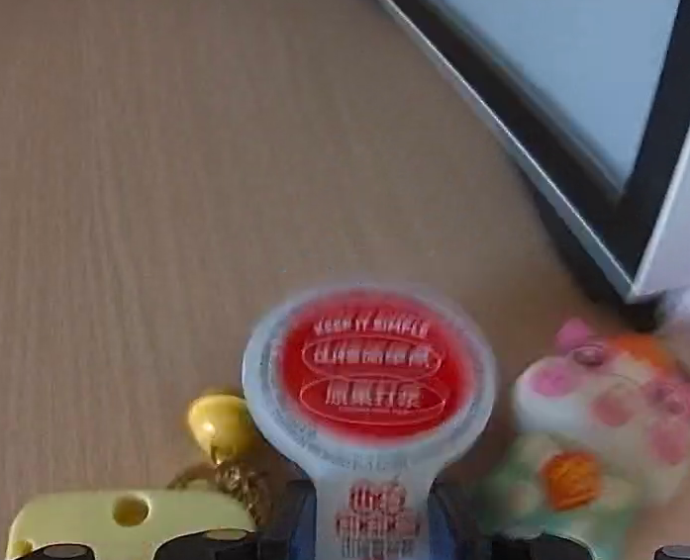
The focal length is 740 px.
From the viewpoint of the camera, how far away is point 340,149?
303 mm

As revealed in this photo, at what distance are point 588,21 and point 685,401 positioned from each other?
0.401ft

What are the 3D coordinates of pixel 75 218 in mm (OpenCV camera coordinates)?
(-100, -24, 265)

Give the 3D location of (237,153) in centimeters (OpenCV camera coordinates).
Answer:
(-4.4, -5.1, 29.8)

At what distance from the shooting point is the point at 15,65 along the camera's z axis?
362 millimetres

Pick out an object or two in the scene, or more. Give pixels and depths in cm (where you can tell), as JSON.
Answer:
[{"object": "chain", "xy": [218, 425]}, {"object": "red round lid", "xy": [368, 386], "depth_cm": 15.0}, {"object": "yellow cheese-shaped toy", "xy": [114, 522], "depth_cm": 14.9}]

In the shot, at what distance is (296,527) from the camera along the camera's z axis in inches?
4.44

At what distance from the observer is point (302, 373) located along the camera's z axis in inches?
6.07

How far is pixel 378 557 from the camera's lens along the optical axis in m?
0.13

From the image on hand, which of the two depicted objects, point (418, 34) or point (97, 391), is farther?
point (418, 34)

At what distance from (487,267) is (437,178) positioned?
2.09 inches

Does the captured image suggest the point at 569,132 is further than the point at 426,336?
Yes

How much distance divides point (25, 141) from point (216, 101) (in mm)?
89

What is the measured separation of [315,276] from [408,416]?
106 mm

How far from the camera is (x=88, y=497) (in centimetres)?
15.4

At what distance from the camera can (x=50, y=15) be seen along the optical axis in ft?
1.36

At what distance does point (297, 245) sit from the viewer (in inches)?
10.10

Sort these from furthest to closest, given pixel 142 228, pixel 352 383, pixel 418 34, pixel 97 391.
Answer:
1. pixel 418 34
2. pixel 142 228
3. pixel 97 391
4. pixel 352 383
